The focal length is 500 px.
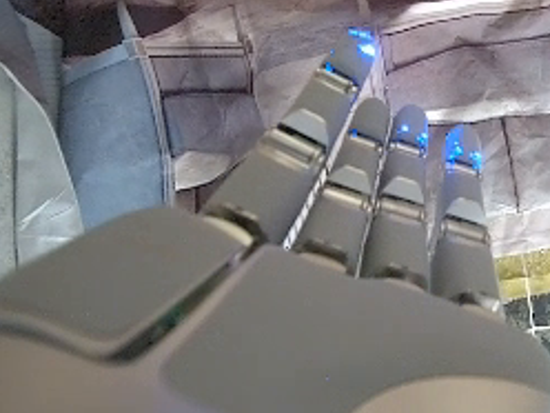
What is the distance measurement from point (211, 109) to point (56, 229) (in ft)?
0.843

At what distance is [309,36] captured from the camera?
74.8 centimetres

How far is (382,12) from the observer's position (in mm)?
723

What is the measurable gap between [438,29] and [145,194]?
52.1 cm

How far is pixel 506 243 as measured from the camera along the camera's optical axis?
735 mm

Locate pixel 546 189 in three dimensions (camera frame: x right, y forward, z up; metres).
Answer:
(0.425, 0.710, 0.021)

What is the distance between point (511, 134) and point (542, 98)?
0.080 m

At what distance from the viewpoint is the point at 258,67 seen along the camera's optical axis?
2.564 ft

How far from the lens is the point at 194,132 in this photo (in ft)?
2.870

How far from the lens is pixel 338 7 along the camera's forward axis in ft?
2.432

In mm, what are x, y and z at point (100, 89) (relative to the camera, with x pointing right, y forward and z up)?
(-237, 843, 162)

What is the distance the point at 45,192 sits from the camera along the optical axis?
84.5 centimetres

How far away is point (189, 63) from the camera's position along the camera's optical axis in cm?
84.1

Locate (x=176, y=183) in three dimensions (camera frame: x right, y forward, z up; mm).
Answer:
(-145, 905, 38)

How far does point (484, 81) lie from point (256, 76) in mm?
357

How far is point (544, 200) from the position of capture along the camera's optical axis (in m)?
0.711

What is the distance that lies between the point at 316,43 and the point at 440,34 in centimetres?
19.3
